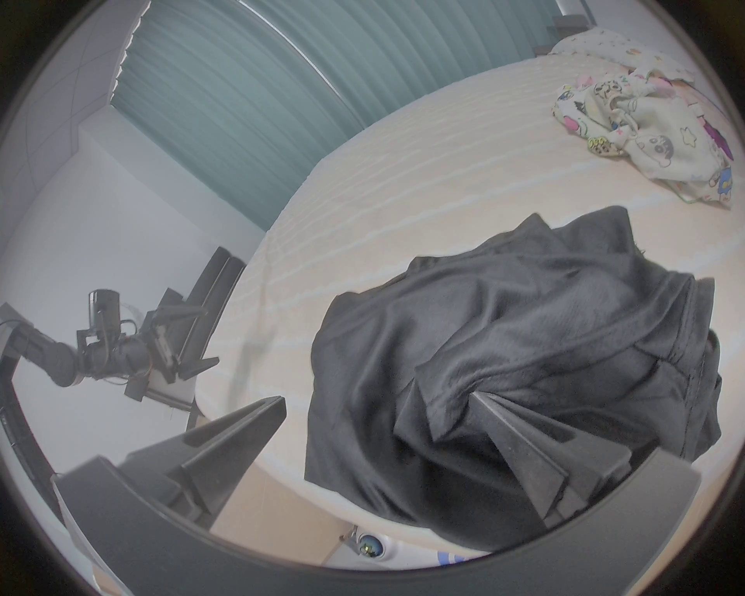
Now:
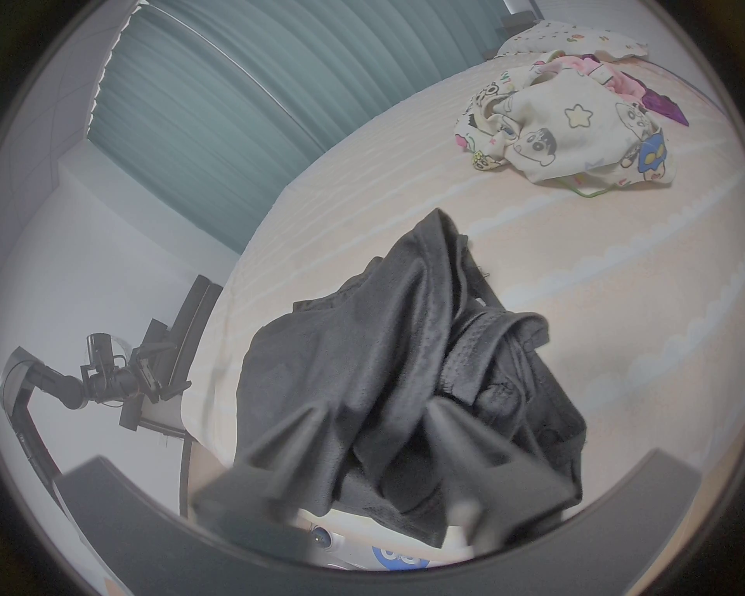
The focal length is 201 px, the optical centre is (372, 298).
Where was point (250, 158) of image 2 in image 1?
[284, 130]
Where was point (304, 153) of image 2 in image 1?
[343, 128]
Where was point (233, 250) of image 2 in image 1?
[257, 225]
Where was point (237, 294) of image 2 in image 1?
[275, 260]
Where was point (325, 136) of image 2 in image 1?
[366, 113]
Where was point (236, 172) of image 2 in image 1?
[268, 143]
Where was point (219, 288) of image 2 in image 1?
[240, 261]
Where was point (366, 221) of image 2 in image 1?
[476, 182]
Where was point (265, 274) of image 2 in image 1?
[320, 237]
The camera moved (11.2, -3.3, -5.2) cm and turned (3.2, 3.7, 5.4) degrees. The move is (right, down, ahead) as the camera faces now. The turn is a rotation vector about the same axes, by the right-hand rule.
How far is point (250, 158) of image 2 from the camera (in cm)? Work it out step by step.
In image 1: (284, 130)
Lens distortion: too large to triangulate
Depth by eye: about 128.8 cm
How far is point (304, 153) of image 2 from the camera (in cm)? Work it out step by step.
In image 1: (343, 128)
Lens distortion: too large to triangulate
Depth by eye: about 129.8 cm
